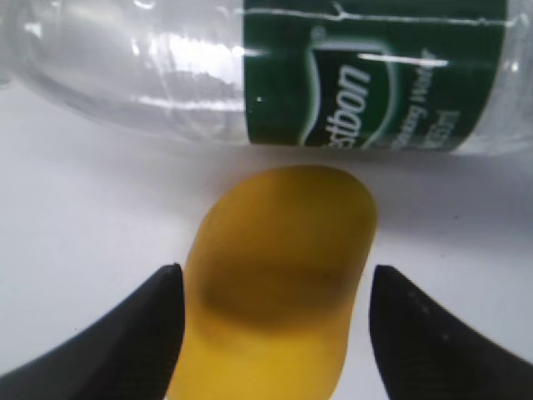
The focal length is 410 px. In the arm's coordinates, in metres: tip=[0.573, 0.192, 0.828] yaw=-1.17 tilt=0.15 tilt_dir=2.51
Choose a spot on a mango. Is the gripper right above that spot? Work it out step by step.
Mango: pixel (283, 251)
Spot straight below the gripper: (280, 262)
Offset right in the image ≈ 0.000 m
Offset up in the image ≈ 0.003 m
Image right, in the arm's axes = (cos(yaw), sin(yaw)) = (cos(-1.17), sin(-1.17)) = (0.390, -0.921)
Image up, in the arm's axes = (-sin(yaw), cos(yaw)) = (0.921, 0.390)
Move = offset right × image right + offset up × image up = 0.000 × (0.390, -0.921) + 0.003 × (0.921, 0.390) = (0.003, 0.001) m
New position = tip + move = (0.573, 0.192) + (0.003, 0.001) = (0.576, 0.193) m
Length of the move = √(0.003² + 0.001²) = 0.003 m
Lined up (within 0.02 m)? 0.003 < 0.02, so yes
